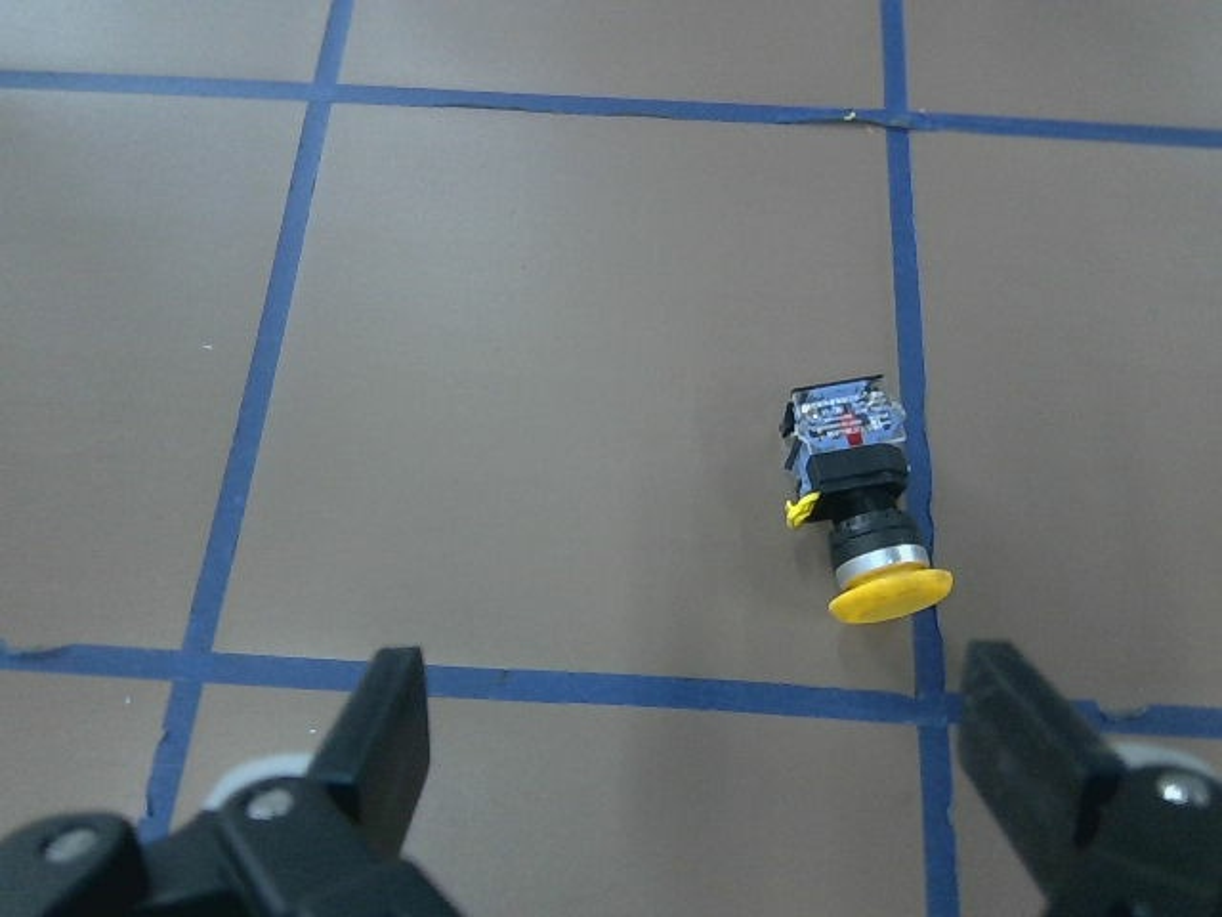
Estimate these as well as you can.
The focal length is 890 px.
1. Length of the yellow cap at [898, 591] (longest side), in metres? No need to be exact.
0.04 metres
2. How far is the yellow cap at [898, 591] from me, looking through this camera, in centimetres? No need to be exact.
27 centimetres
